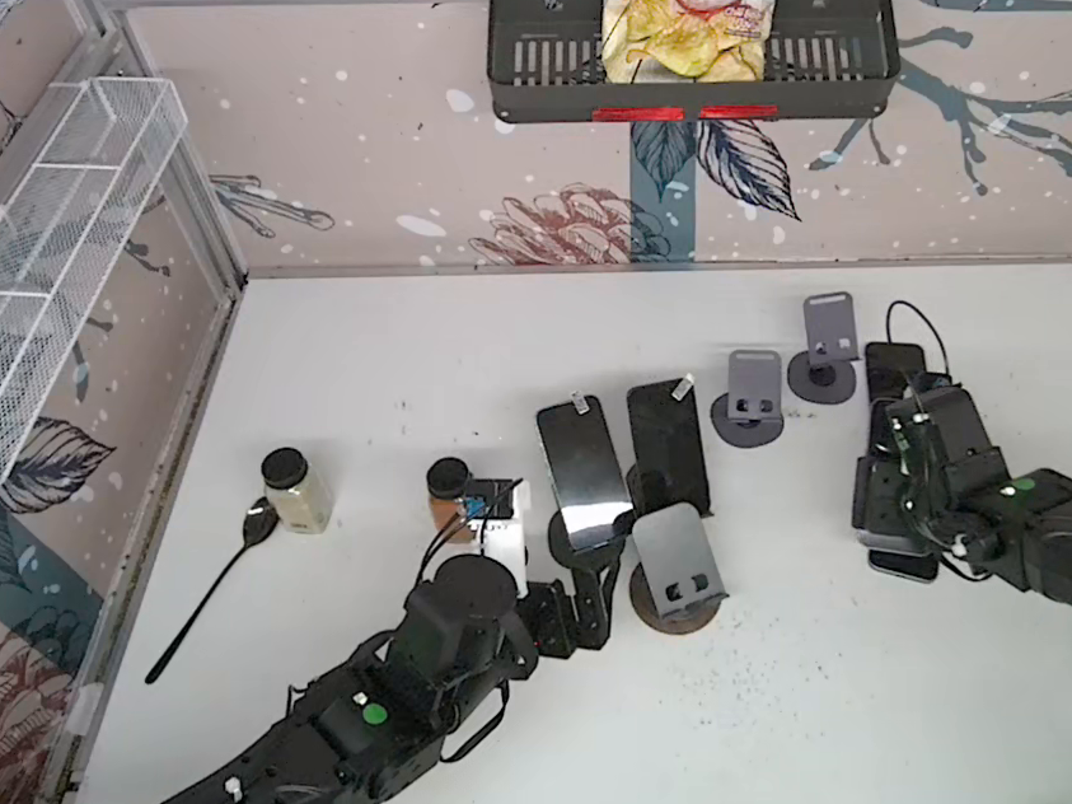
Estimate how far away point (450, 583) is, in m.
0.61
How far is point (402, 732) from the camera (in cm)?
59.1
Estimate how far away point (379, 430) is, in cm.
107.7
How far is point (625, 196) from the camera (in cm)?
120.3
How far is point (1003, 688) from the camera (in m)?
0.88
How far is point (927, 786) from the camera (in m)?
0.83
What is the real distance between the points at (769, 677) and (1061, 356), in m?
0.57
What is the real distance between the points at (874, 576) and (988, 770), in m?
0.20
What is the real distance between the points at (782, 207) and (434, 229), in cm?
46.5
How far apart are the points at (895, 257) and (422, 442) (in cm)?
68.8
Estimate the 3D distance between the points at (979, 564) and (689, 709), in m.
0.35
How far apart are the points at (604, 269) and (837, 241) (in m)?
0.32
